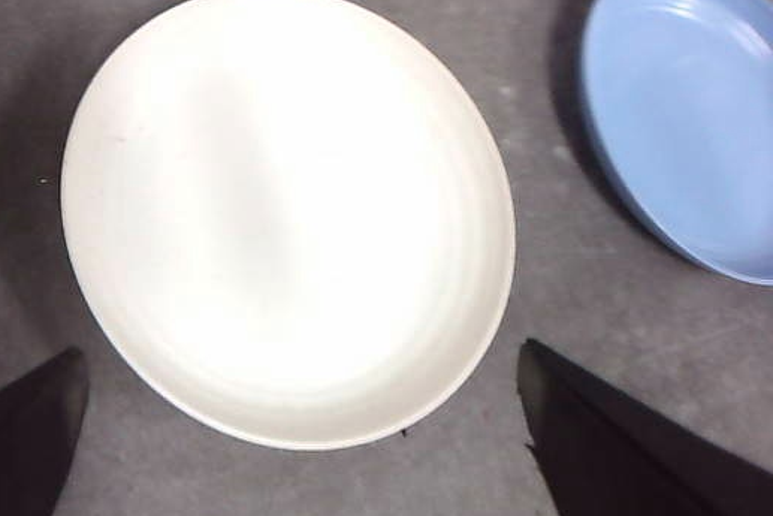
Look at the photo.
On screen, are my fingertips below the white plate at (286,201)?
yes
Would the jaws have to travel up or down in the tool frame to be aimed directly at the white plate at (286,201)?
down
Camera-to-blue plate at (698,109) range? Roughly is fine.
roughly 41 centimeters
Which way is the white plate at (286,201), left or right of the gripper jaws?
left
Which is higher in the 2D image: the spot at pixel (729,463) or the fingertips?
the fingertips
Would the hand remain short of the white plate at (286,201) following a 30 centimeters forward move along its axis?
no
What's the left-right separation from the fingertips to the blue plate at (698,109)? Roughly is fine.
right by 24 centimeters
